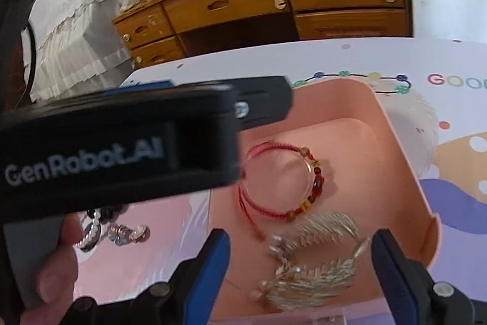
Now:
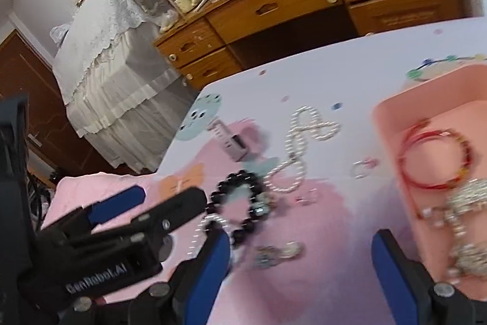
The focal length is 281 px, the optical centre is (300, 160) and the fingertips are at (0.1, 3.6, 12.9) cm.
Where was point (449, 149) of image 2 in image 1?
[297, 168]
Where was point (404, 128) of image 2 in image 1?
[260, 137]
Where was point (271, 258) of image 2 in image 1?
[122, 237]
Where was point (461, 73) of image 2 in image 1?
[331, 86]
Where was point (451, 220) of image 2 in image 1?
[279, 246]
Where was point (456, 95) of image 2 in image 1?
[325, 110]
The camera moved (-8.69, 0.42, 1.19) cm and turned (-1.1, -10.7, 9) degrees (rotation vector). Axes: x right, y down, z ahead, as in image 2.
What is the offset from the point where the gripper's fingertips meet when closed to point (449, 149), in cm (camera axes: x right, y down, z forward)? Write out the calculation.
In image 1: (297, 168)
Lens distortion: too large to triangulate
Depth: about 21.8 cm
Right of the camera: about 12.8 cm
Down from the camera: about -1.0 cm
Offset = (right, down, depth) - fingertips = (12.8, -1.0, 21.8) - (0.1, 3.6, 12.9) = (12.7, -4.6, 8.9) cm
Would closing now pinch that exact spot? no
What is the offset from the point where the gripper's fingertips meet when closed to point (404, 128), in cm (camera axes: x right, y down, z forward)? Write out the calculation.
In image 1: (260, 137)
Lens distortion: small
With the camera's turn undone = (260, 137) rotated by (1.1, 10.7, -9) degrees = (309, 134)
Shift in x = 309 - 404 = -95 px
Pixels from centre = 309 - 300 = 9 px
Depth = (focal length * move right - pixels from centre * move ahead) / shift = (281 * (-8.69) - 9 * 1.19) / (-95) = (-2441.89 - 10.71) / (-95) = -2452.6 / (-95) = 25.8 cm
Right of the camera: about 10.1 cm
Down from the camera: about -3.1 cm
Offset = (right, down, depth) - fingertips = (10.1, -3.1, 25.8) - (0.1, 3.6, 12.9) = (10.0, -6.7, 12.9) cm
Would closing now pinch that exact spot? no
